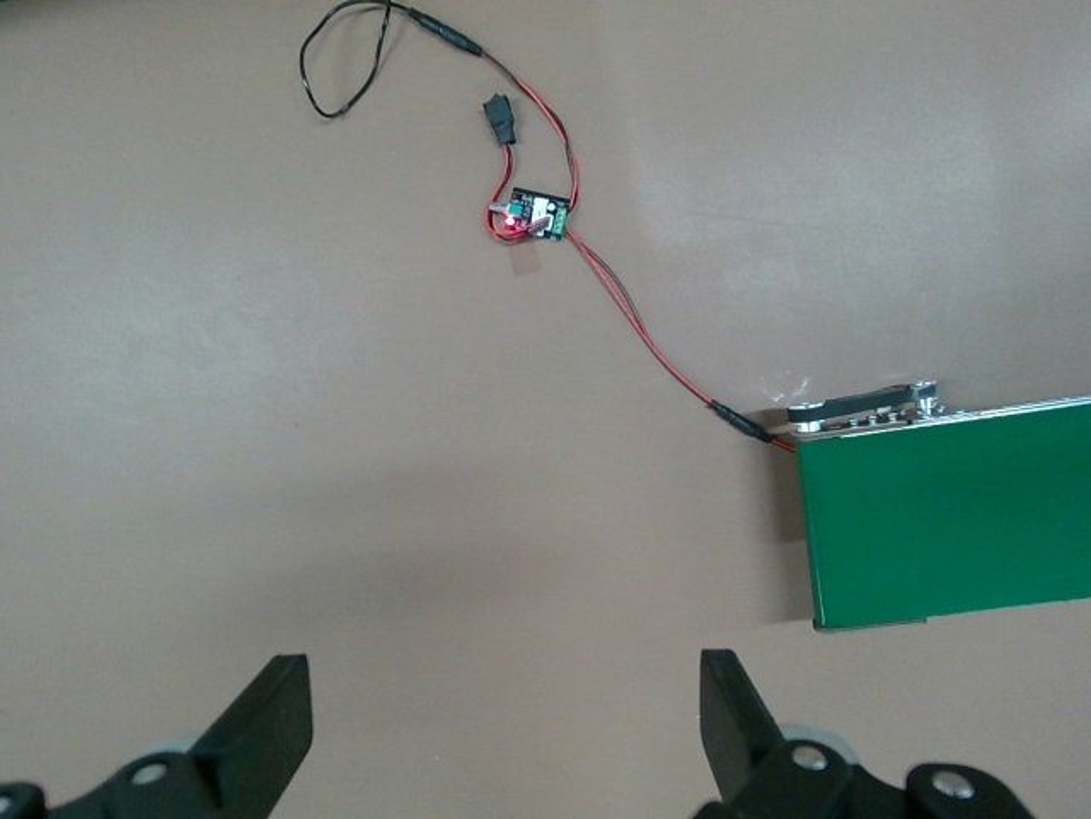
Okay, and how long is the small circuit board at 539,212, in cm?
4.9 cm, roughly.
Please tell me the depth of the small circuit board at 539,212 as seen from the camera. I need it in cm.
Depth: 54.5 cm.
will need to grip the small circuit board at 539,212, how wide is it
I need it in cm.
Close to 3.3 cm.
